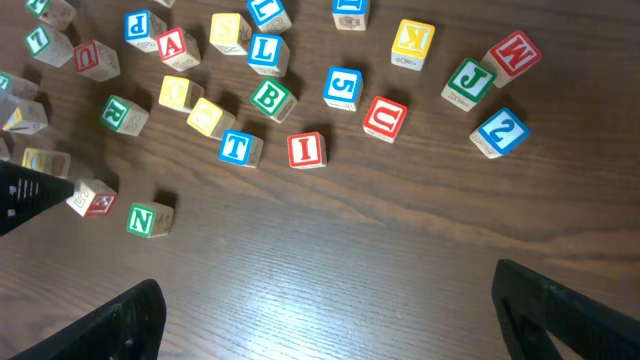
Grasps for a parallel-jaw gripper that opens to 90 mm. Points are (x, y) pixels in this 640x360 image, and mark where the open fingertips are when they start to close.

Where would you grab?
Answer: [[284, 155], [337, 150]]

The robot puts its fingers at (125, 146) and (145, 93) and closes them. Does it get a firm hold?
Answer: Yes

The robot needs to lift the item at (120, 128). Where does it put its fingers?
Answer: [[121, 140], [148, 99]]

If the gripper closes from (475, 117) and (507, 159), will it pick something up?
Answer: Yes

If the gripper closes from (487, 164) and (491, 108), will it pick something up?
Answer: Yes

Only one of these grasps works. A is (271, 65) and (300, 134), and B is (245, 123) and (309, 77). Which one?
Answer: B

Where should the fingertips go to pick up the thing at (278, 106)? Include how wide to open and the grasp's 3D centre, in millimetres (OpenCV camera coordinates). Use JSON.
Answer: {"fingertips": [[246, 88], [307, 122]], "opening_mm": 75, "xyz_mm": [-41, -73, 327]}

